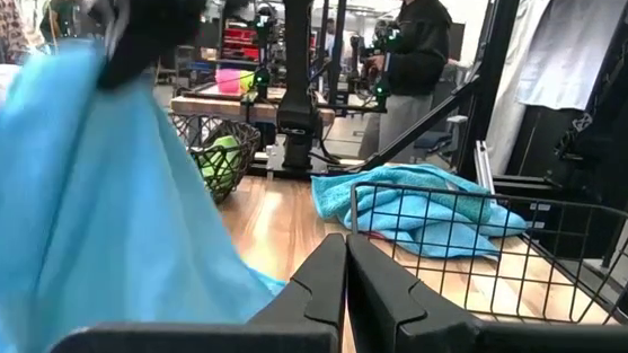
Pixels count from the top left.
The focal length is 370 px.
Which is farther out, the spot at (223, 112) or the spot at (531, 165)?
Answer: The spot at (531, 165) is more distant.
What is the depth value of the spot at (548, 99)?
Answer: 9.2 feet from the camera.
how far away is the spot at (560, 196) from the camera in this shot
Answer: About 2.7 feet from the camera.
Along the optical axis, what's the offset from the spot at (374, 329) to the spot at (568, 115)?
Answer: Just about 8.2 feet.
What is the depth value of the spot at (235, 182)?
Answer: About 2.0 feet.
